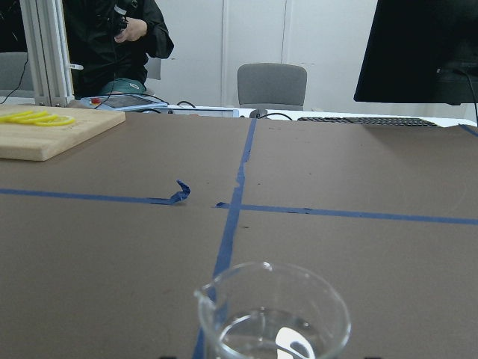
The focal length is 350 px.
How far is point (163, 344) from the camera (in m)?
0.17
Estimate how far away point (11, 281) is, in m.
0.21
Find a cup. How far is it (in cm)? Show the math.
Pixel: (272, 313)
Endpoints: (198, 310), (347, 310)
Span in pixels = 347 - 198 = 149 px
Physical span ~ 8.8 cm
Depth = focal length * physical span / span in pixels = 350 * 8.8 / 149 = 20.7 cm
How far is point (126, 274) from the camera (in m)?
0.23
